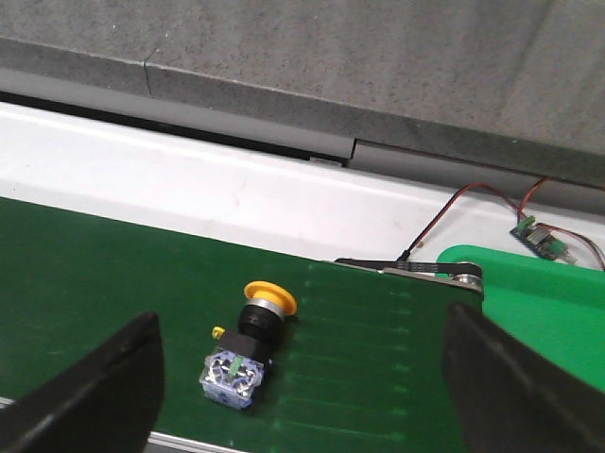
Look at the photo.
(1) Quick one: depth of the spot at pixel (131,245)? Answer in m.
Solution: Estimated at 0.359 m.
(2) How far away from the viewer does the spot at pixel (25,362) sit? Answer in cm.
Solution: It's about 29.6 cm away.
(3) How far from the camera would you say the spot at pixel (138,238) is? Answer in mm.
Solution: Estimated at 364 mm.
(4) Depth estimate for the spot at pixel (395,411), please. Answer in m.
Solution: Maybe 0.296 m.
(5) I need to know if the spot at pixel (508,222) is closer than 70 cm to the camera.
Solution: Yes
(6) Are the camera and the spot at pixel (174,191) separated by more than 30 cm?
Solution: Yes
